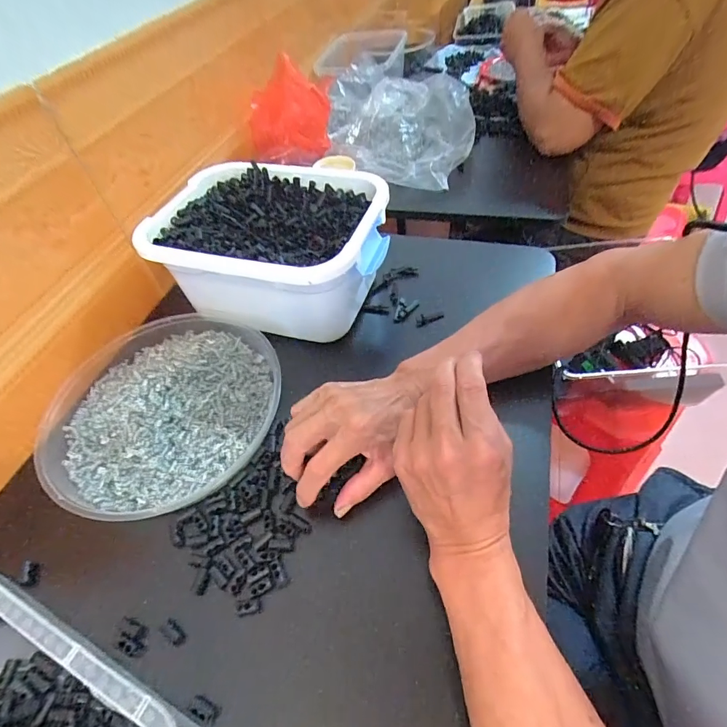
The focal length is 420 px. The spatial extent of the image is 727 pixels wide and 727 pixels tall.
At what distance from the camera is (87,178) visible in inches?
17.55

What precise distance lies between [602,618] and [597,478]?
39.7cm

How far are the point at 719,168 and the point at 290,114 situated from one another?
1519 mm

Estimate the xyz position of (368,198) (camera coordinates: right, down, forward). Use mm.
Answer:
(5, -191, 485)

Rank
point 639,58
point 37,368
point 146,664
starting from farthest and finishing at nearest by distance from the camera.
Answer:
point 639,58
point 37,368
point 146,664

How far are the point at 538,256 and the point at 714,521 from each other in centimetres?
36.8

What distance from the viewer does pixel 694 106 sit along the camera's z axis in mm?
669

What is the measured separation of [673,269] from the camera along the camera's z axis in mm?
338

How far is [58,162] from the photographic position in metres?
0.41

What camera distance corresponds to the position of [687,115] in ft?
2.24

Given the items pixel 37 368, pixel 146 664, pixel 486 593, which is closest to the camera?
pixel 486 593

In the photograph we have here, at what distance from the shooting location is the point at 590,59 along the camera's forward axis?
2.014 ft

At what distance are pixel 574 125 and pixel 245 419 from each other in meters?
0.70

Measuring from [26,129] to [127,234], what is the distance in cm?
13.2

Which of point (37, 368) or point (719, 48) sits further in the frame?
point (719, 48)

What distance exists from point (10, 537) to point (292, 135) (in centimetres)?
64.9

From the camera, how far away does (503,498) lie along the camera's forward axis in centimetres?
28.8

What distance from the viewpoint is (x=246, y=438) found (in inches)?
15.99

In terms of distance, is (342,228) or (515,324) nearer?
(515,324)

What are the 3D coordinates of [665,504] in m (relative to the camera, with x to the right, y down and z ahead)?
(0.329, 0.153, 0.457)

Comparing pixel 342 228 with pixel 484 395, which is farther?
pixel 342 228

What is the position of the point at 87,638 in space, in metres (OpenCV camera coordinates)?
(-0.217, 0.216, 0.329)

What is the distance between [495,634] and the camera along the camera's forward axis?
0.26 metres
